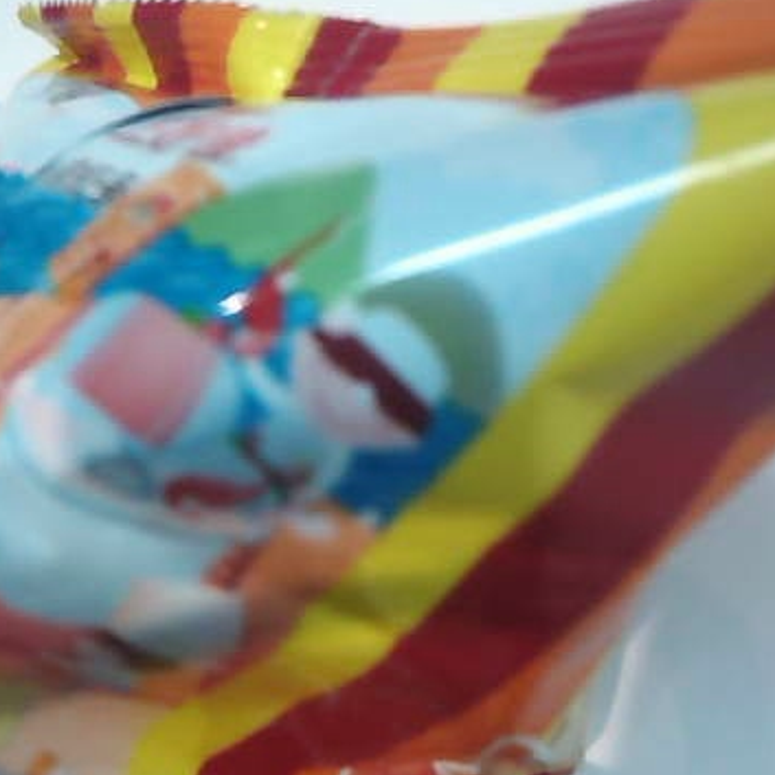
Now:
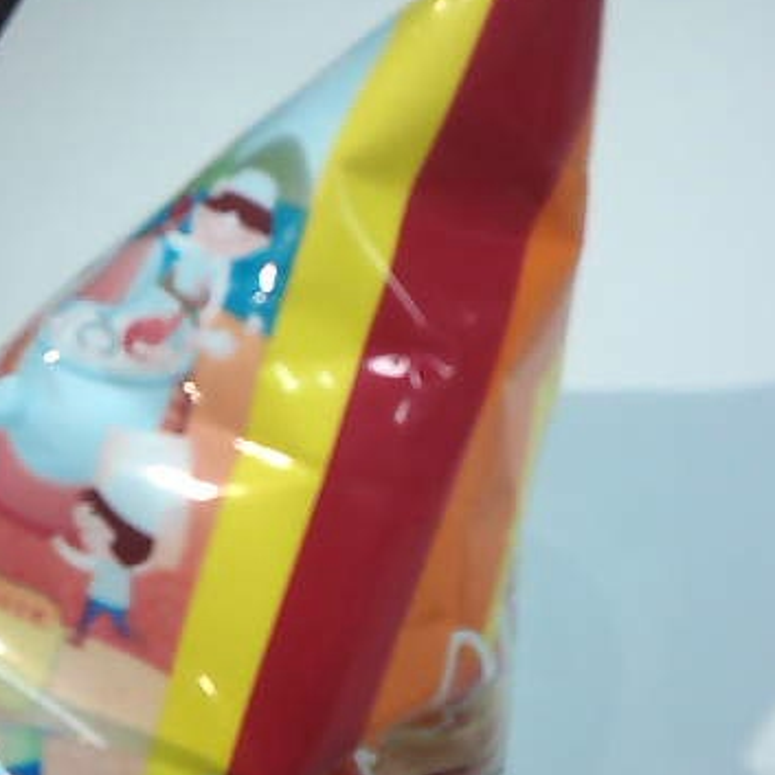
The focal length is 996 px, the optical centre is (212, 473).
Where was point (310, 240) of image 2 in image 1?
moved
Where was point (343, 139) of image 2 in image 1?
moved
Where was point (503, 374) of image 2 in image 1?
moved
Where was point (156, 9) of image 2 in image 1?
out of view
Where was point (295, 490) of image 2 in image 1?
moved
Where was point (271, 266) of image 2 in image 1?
moved
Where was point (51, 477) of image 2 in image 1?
moved
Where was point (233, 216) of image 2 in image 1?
moved
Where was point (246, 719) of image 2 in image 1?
moved
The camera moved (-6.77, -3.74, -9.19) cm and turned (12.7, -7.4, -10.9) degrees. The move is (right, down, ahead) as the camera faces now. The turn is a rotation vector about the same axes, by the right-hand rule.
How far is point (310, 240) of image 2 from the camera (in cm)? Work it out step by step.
Same point in image 1: it moved, so can't triangulate
Depth by eye ≈ 8.0 cm
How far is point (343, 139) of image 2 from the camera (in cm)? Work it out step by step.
Same point in image 1: it moved, so can't triangulate
Depth by eye ≈ 8.0 cm
